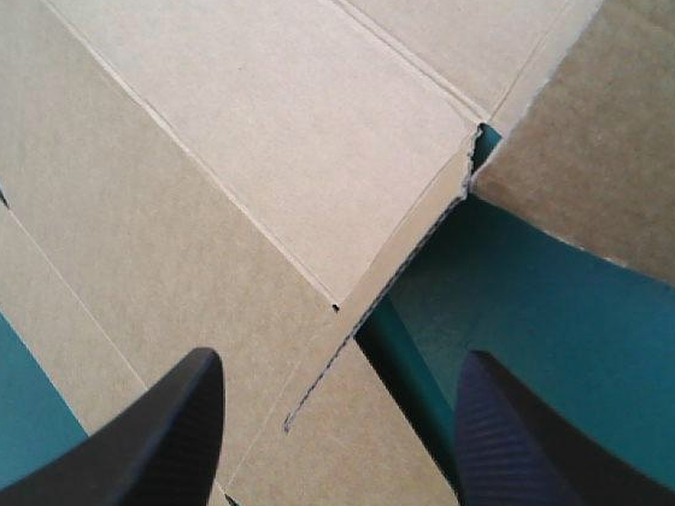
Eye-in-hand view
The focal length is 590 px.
What's the range from the camera to pixel 156,3? Tell me briefly.
The range from the camera to pixel 156,3 is 30.2 centimetres.

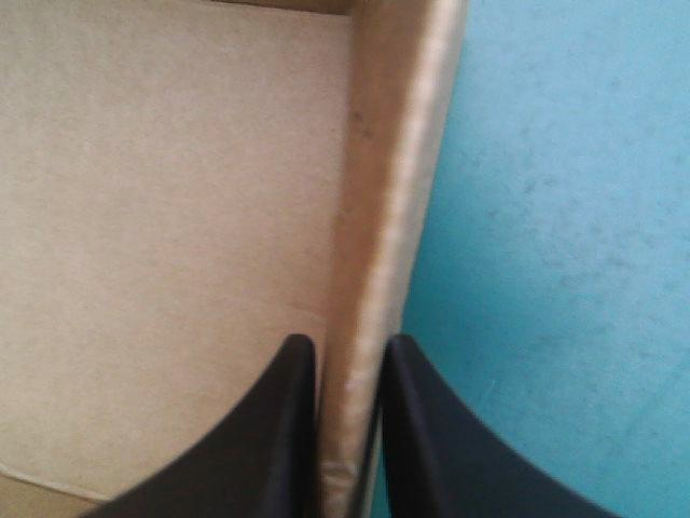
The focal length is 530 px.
What's the range from the camera to pixel 80,299? Tell me briefly.
The range from the camera to pixel 80,299 is 18.3 centimetres.

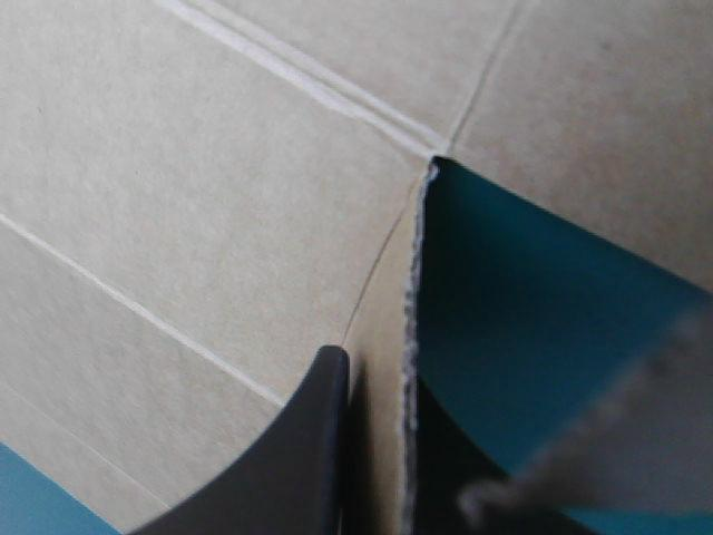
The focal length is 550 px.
What's the range from the camera to pixel 569,168? Tell me briefly.
The range from the camera to pixel 569,168 is 10.2 centimetres.

